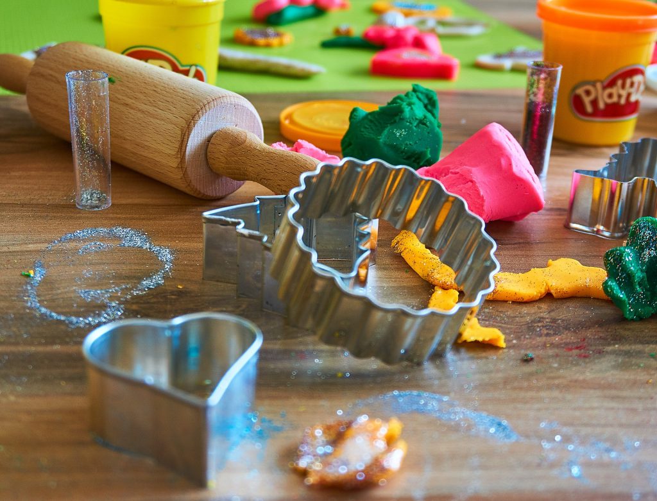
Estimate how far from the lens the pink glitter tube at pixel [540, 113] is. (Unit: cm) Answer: Approximately 63.1 cm.
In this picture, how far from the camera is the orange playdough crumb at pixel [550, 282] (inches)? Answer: The camera is 19.9 in from the orange playdough crumb at pixel [550, 282].
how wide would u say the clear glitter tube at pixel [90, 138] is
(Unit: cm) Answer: 1.8 cm wide.
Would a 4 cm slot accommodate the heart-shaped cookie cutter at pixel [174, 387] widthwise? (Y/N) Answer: N
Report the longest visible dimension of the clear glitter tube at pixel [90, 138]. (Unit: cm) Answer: 6.7 cm, roughly.
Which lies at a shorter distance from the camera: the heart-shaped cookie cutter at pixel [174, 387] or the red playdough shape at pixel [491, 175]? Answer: The heart-shaped cookie cutter is closer.
